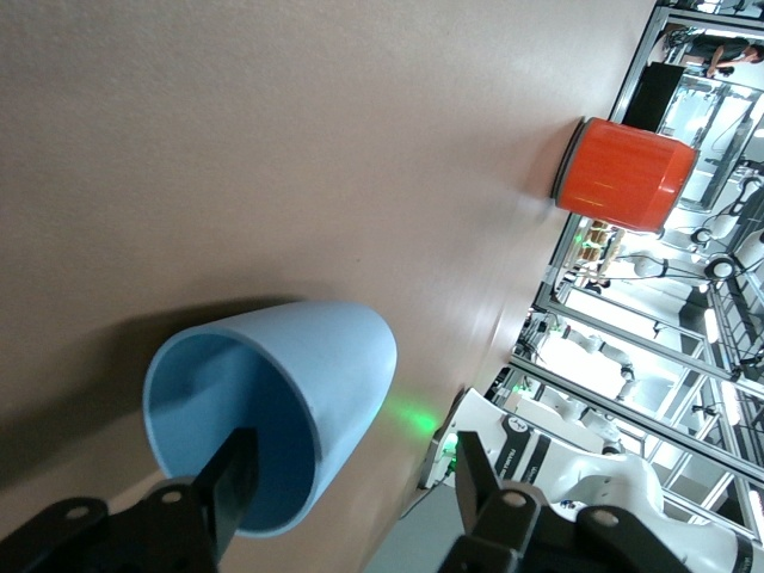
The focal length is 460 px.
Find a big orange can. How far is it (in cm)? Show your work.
Pixel: (622, 176)
Edge pixels: (564, 157), (680, 193)
Size in pixels = sqrt((680 - 564)**2 + (193 - 157)**2) = 121 px
Actual size ~ 20.2 cm
Depth = focal length * actual size / size in pixels = 460 * 20.2 / 121 = 76.8 cm
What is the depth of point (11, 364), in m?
0.125
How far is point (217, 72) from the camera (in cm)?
14.6
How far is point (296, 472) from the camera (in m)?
0.185
